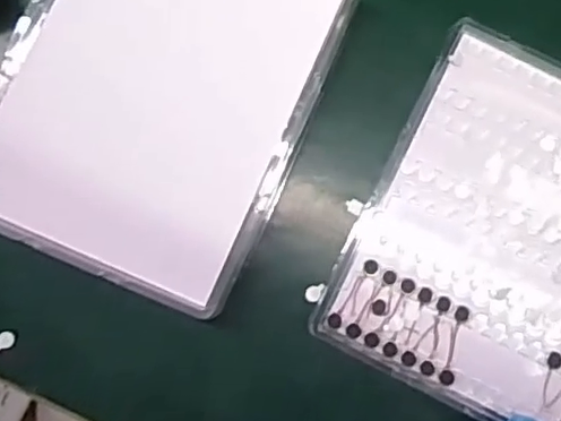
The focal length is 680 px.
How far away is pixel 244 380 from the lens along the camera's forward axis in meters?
0.41

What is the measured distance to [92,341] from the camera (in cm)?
42.2

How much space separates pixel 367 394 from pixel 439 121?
0.17 meters

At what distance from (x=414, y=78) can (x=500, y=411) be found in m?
0.20

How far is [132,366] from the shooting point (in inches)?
16.33

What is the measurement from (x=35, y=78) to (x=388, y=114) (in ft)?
0.69

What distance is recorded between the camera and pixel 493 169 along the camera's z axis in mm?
404

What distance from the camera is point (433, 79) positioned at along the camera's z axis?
0.41 m

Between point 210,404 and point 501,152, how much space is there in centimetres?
22.4

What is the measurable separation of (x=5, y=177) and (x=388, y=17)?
247 millimetres

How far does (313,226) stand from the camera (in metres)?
0.42

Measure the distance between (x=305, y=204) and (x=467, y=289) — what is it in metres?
0.11

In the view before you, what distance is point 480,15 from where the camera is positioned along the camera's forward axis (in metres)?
0.42

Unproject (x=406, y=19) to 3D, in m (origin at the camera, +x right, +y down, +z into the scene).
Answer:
(0.080, -0.121, 0.415)

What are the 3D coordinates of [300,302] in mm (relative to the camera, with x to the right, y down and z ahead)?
(13, 54, 418)

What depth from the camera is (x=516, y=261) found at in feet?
1.32

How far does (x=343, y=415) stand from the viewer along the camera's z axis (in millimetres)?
422

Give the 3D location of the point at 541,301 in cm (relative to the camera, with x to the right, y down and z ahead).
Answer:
(15.5, 5.4, 40.0)
